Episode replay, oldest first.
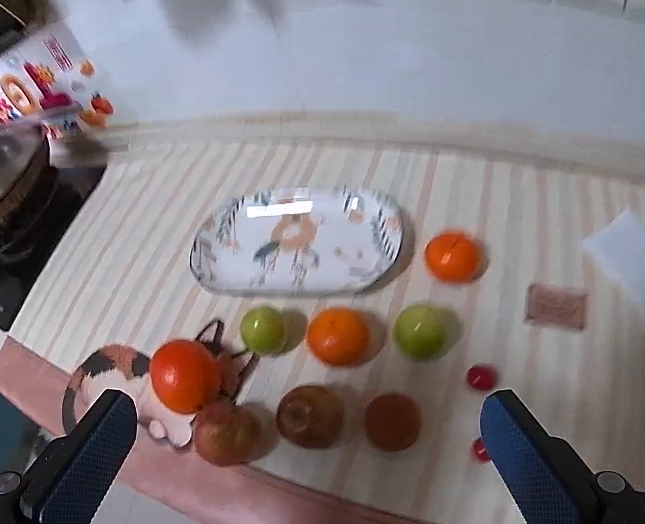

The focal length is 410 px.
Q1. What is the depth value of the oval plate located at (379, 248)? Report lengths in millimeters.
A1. 497 mm

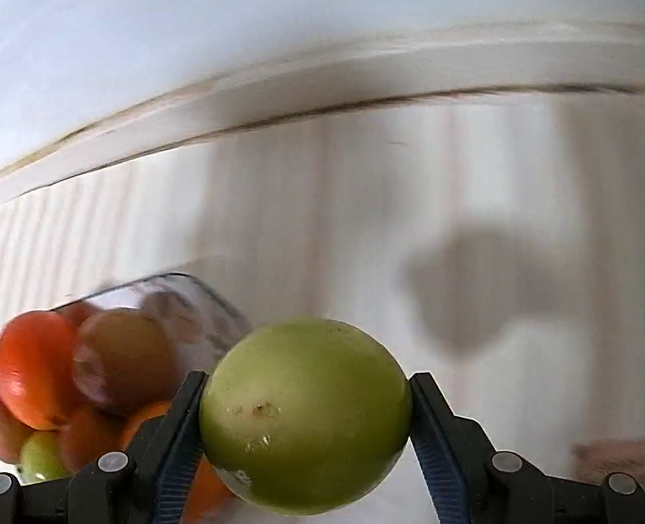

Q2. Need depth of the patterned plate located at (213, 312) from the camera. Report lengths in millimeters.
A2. 227 mm

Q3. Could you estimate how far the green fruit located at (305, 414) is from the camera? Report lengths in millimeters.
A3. 85 mm

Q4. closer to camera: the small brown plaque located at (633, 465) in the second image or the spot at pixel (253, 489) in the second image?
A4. The spot at pixel (253, 489) in the second image

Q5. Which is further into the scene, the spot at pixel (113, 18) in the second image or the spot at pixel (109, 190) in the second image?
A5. The spot at pixel (109, 190) in the second image

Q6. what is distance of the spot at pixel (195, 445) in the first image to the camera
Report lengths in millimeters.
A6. 379 mm

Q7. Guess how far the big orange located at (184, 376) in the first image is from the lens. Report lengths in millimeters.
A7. 406 mm

